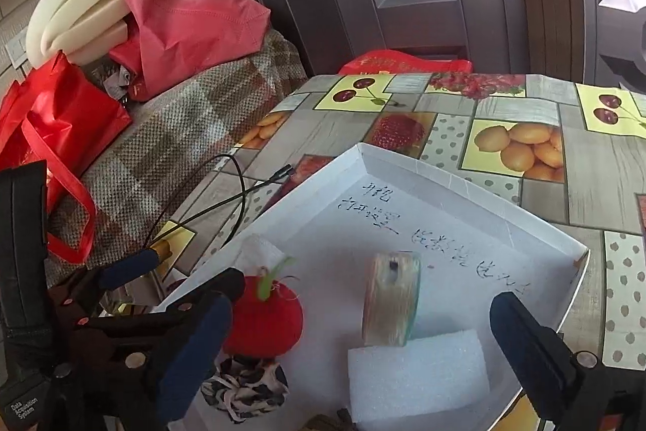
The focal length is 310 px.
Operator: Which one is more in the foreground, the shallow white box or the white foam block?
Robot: the white foam block
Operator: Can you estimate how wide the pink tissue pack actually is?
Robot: about 3.1 cm
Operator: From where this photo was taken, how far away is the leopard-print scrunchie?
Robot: about 17.8 cm
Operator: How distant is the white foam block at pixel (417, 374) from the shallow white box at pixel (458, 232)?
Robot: about 13.1 cm
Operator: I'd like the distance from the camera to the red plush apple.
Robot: about 19.0 cm
